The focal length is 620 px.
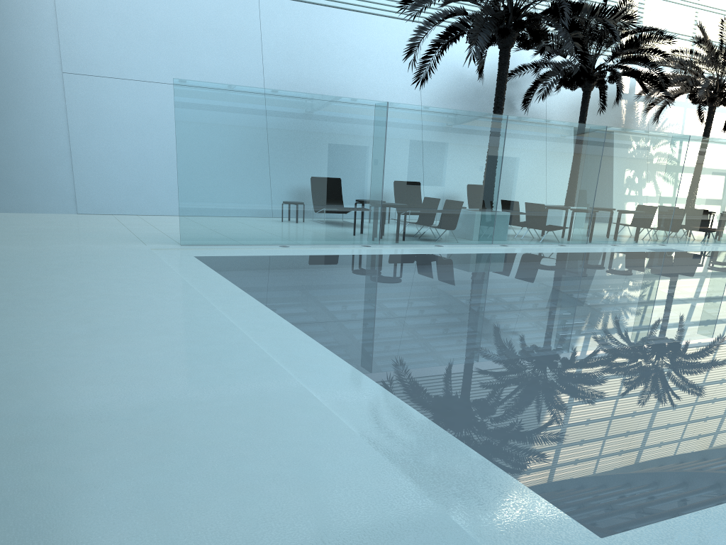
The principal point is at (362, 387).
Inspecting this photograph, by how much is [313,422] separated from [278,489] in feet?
2.73

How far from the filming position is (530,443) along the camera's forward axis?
3.69 metres

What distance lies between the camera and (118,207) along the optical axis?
1562cm

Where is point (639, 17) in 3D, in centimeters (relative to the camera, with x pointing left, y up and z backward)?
(-1012, 1352, -2259)

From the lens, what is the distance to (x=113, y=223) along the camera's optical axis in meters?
13.7

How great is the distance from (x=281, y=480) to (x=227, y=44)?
16.7 m

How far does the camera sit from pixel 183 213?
1068 cm

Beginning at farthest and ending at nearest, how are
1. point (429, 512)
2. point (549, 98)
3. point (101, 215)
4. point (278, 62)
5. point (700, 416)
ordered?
point (549, 98), point (278, 62), point (101, 215), point (700, 416), point (429, 512)

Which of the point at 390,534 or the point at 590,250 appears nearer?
the point at 390,534

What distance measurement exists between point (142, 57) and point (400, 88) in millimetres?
7451

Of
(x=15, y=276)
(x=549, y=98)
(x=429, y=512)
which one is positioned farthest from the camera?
(x=549, y=98)

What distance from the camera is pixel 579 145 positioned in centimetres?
1392

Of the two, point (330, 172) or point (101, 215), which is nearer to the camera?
point (330, 172)

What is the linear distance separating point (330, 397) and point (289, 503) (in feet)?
4.79

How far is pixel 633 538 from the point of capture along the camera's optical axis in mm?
2755

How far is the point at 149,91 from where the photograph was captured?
15.6 meters

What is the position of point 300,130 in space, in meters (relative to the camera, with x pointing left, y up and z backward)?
(1.11, 4.61, -11.11)

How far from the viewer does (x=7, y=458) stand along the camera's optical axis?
3065 mm

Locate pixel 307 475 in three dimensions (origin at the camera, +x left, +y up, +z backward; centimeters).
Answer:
(28, -44, -307)

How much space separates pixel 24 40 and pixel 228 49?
484 centimetres

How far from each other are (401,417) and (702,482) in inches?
68.0

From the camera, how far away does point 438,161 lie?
41.0 feet

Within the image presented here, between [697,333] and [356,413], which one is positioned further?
[697,333]
